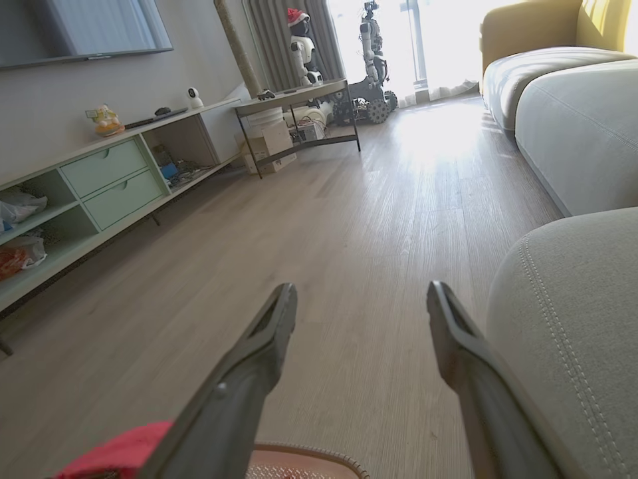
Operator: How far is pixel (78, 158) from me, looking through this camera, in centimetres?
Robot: around 140.7cm
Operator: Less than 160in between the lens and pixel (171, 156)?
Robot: yes
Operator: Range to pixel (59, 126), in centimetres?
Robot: around 167.3cm
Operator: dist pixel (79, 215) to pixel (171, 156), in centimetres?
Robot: around 86.6cm
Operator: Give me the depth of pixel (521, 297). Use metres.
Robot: around 0.324m
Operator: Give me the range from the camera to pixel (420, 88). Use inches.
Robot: around 127.7in
